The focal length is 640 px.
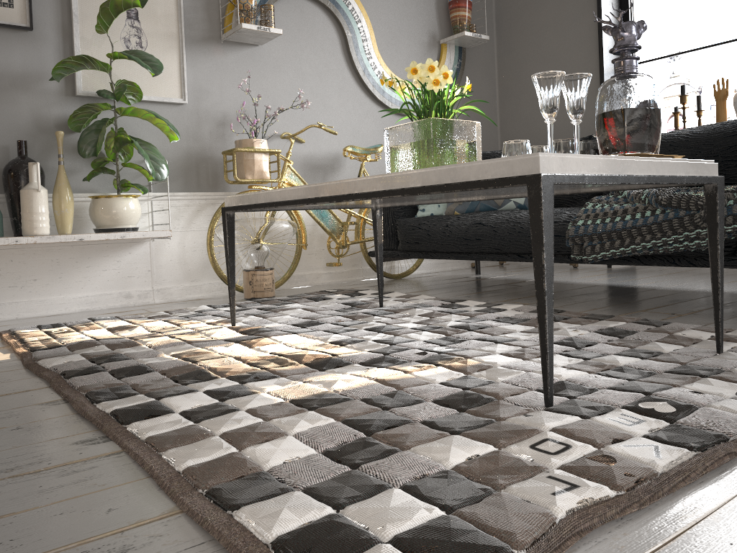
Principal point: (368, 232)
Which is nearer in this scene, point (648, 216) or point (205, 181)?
point (648, 216)

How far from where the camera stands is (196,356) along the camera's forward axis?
1843mm

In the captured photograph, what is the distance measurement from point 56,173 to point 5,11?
79cm

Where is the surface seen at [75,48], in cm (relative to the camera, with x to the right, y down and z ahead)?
(-148, -93, 321)

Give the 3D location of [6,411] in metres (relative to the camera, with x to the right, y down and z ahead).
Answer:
(-0.82, 0.40, 1.43)

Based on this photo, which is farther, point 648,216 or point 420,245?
point 420,245

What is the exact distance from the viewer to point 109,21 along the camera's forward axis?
3116mm

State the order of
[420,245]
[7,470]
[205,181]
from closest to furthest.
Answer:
[7,470] < [420,245] < [205,181]

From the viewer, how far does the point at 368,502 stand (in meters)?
0.82

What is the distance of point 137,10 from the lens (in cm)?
341

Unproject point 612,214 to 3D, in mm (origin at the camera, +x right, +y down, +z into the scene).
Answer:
(951, -70, 2485)

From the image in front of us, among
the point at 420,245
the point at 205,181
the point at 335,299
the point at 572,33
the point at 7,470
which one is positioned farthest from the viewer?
the point at 572,33

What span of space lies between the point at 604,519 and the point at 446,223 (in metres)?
2.53

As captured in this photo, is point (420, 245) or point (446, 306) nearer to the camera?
point (446, 306)

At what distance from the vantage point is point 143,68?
3421 mm

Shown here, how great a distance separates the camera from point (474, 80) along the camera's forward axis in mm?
4969

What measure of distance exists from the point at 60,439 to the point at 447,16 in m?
4.28

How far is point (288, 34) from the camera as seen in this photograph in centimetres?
398

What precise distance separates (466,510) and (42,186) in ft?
9.27

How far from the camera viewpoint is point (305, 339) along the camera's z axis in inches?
81.0

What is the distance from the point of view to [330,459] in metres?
1.01

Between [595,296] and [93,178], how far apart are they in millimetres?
2555

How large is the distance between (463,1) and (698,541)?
4416 millimetres
